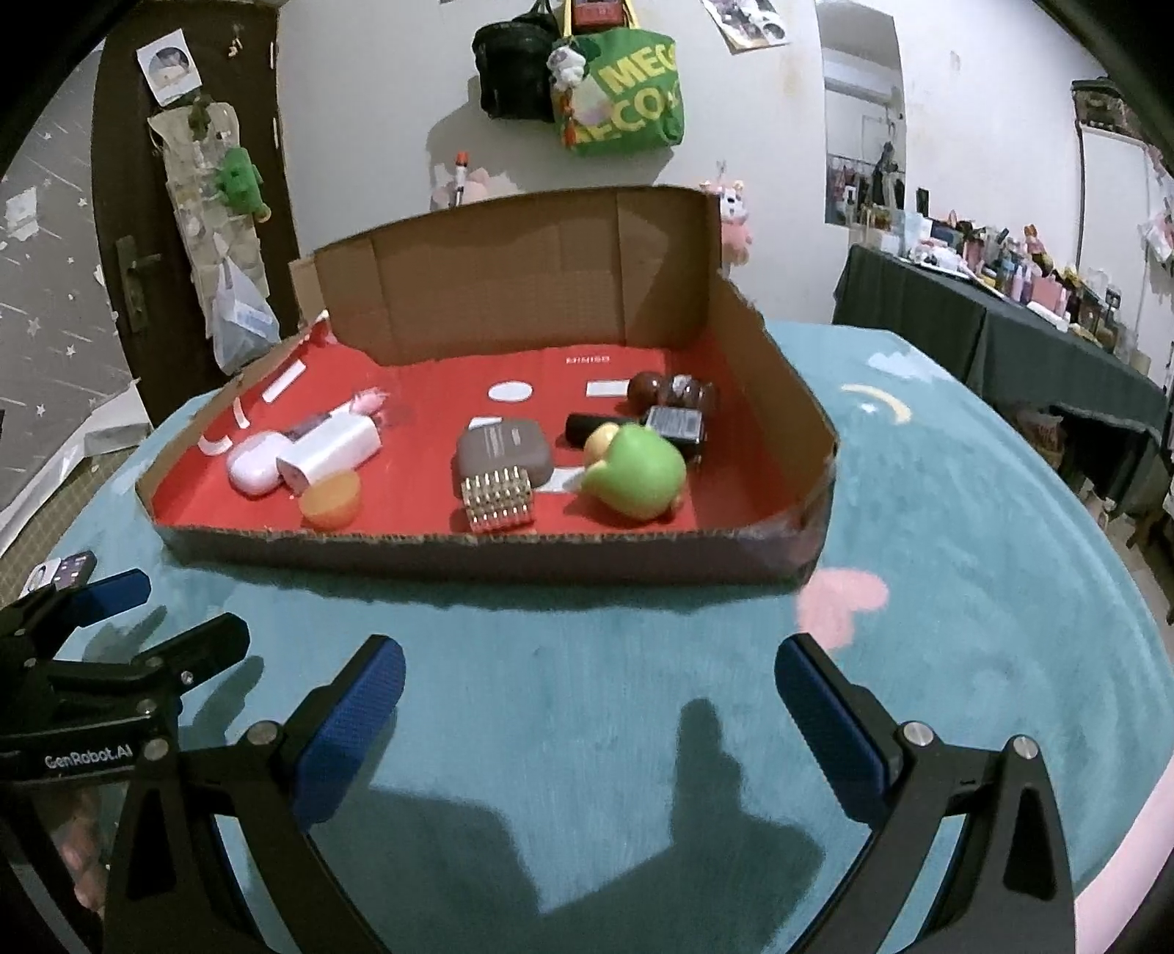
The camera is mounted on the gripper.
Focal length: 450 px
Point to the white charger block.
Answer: (331, 452)
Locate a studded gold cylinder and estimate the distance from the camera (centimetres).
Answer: (500, 500), 19.4 cm
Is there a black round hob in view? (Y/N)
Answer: N
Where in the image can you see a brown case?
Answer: (507, 448)
